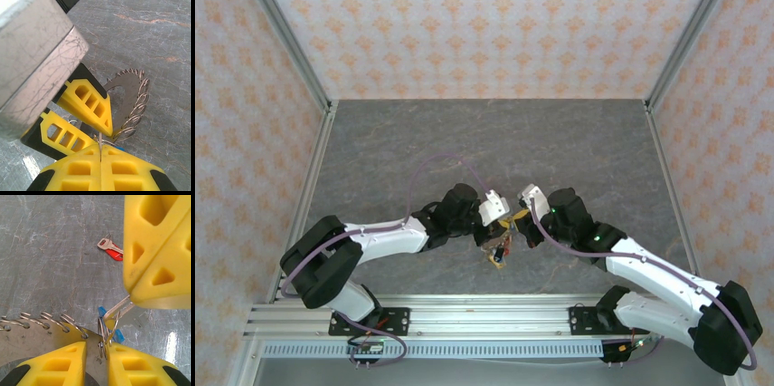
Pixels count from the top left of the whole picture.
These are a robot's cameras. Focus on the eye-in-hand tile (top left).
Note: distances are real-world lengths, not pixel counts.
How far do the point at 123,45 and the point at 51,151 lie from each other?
0.269 metres

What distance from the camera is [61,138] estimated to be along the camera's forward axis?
111mm

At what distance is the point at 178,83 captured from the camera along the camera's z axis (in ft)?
0.839

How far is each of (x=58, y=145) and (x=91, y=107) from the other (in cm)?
3.7

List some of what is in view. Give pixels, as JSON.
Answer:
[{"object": "keyring", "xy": [130, 95]}]

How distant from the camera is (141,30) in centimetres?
33.0

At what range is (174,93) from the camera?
249mm

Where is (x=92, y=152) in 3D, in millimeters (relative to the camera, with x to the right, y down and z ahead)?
(-2, 30, 82)

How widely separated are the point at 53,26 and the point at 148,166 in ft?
0.219

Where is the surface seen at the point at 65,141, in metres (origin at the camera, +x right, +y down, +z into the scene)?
(-0.022, 0.034, 0.116)

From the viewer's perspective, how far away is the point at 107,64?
0.991ft

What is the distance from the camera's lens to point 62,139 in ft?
0.382

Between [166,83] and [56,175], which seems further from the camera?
[166,83]

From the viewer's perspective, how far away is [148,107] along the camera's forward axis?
246 mm

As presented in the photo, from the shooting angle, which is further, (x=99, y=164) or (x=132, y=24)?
(x=132, y=24)

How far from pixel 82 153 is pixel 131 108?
81 millimetres

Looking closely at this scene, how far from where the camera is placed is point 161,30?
1.048ft

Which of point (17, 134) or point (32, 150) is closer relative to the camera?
point (17, 134)
